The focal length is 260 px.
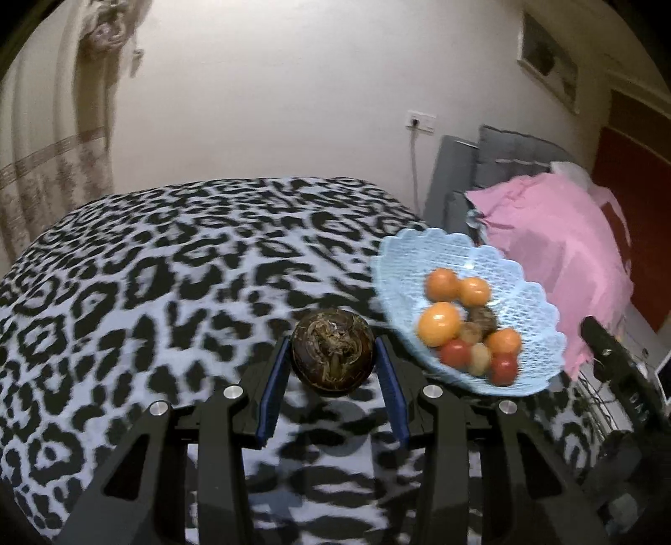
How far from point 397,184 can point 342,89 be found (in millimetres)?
586

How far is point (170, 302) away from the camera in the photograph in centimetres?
21.4

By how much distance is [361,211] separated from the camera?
0.423 m

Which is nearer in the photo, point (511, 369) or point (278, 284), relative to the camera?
point (511, 369)

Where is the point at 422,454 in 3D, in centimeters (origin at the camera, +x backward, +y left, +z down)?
(-14.2, -6.3, 12.5)

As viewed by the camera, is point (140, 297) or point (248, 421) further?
point (140, 297)

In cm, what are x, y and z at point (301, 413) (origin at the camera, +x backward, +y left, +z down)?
(-16.0, 2.1, 9.4)

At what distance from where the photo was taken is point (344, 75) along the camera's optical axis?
891 millimetres

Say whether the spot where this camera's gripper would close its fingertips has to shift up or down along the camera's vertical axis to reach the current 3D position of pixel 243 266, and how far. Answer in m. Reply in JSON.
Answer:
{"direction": "up", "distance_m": 0.046}

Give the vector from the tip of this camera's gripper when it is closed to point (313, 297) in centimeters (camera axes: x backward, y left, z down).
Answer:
(-12.0, 1.8, -1.5)

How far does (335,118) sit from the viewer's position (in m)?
1.011

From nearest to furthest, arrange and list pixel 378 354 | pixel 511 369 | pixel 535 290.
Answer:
pixel 378 354 → pixel 511 369 → pixel 535 290

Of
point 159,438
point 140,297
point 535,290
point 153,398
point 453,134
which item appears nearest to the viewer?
point 159,438

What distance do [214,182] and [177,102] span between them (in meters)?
0.781

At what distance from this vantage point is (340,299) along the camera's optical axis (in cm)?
25.4

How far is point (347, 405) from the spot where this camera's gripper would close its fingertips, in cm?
7.0

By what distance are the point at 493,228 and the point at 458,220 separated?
0.207 metres

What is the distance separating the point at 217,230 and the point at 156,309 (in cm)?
14.5

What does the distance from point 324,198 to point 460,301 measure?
294 millimetres

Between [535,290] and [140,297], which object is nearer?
[140,297]

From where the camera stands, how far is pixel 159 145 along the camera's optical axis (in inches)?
33.22

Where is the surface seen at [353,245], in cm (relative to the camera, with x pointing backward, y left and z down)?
(-33.1, -2.7, -4.0)

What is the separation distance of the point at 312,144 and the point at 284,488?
119.5cm

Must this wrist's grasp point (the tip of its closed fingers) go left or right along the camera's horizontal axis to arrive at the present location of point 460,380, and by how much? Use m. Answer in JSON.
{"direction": "right", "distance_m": 0.083}

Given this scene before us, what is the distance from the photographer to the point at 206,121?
2.831 ft

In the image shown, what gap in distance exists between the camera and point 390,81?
3.104 feet

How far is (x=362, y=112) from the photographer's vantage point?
1025 millimetres
